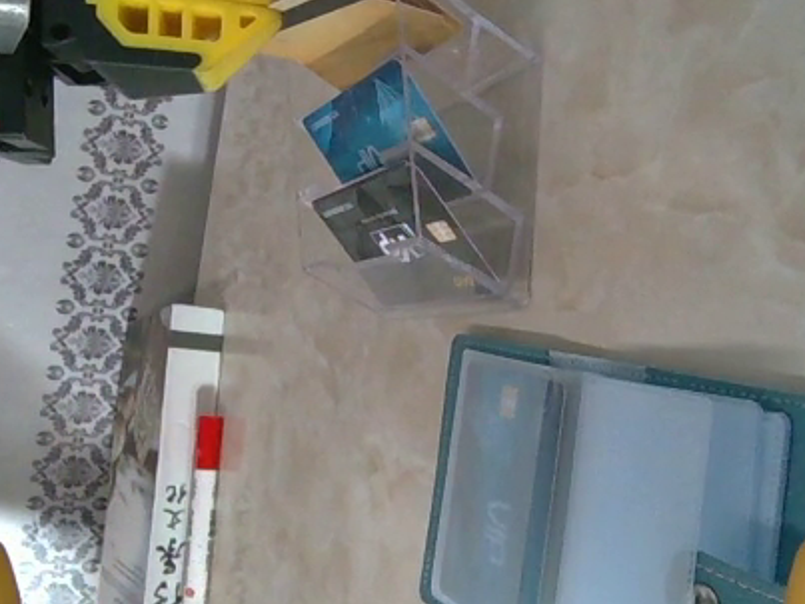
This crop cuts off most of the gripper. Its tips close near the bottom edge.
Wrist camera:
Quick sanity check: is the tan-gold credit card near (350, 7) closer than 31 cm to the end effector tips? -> yes
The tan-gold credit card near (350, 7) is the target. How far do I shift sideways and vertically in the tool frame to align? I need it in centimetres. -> left 1.7; up 4.0
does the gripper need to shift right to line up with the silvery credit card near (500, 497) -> yes
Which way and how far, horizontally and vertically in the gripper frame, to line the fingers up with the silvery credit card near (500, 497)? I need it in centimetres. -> right 3.4; down 10.7
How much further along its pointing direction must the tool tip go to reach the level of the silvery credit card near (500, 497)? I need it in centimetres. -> 13.8
